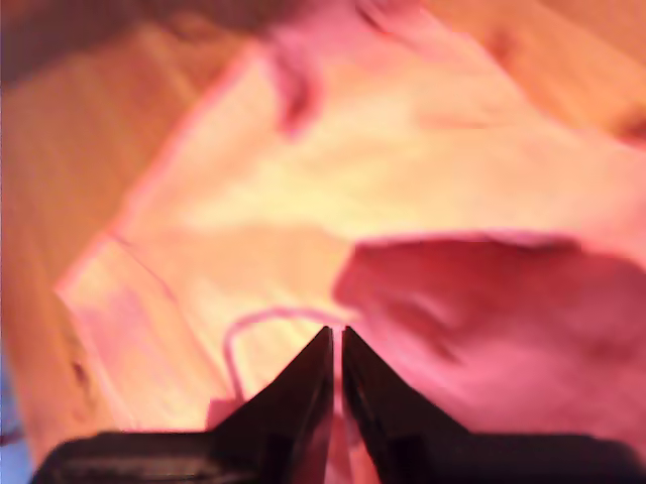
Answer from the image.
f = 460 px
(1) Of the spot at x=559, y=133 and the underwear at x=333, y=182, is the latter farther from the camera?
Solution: Yes.
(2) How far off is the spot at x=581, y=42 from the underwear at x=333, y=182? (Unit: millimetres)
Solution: 111 mm.
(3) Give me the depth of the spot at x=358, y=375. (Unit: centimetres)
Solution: 9.9 cm.
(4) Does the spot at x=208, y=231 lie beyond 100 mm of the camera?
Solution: Yes.
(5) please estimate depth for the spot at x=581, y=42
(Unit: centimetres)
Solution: 17.8 cm.
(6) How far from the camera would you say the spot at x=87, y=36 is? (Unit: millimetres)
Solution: 314 mm.
